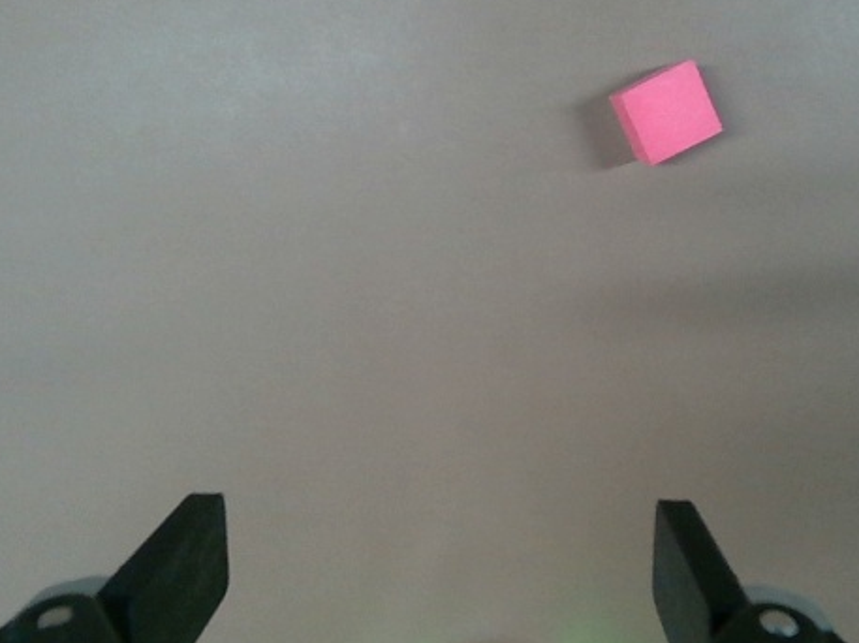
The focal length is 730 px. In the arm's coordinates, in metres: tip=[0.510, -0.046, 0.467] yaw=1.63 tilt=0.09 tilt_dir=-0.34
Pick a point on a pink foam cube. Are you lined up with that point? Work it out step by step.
Pink foam cube: at (666, 111)
Going straight down, the gripper lands at: (494, 243)
Error right in the image ~ 0.132 m
Error up in the image ~ 0.106 m
Image right, in the arm's axes = (cos(yaw), sin(yaw)) = (cos(1.63), sin(1.63)) = (-0.059, 0.998)
Image up, in the arm's axes = (-sin(yaw), cos(yaw)) = (-0.998, -0.059)
Move = error right * image right + error up * image up = 0.132 * (-0.059, 0.998) + 0.106 * (-0.998, -0.059) = (-0.114, 0.125) m
Goal = tip + move = (0.510, -0.046) + (-0.114, 0.125) = (0.396, 0.079) m
Distance to move = sqrt((-0.114)**2 + 0.125**2) = 0.169 m
Lined up (within 0.02 m)? 0.169 >= 0.02, so no
